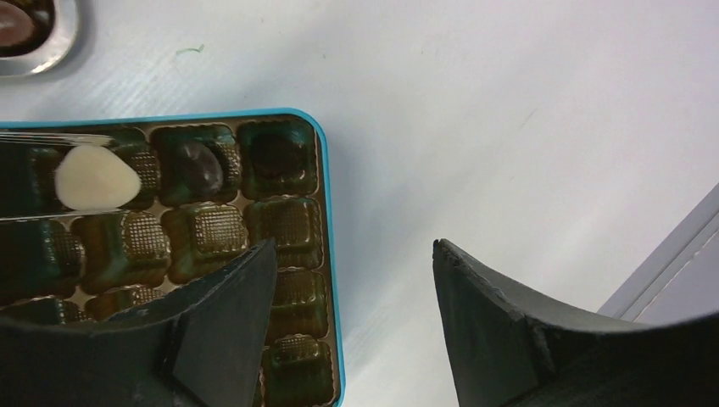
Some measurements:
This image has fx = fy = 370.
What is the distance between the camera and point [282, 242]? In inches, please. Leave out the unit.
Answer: 9.6
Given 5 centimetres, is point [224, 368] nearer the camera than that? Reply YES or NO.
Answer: NO.
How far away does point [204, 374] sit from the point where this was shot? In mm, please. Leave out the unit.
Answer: 78
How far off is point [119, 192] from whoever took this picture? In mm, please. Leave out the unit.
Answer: 175
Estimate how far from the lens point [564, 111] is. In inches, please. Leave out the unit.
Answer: 11.2
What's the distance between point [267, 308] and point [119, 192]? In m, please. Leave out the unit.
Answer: 0.104
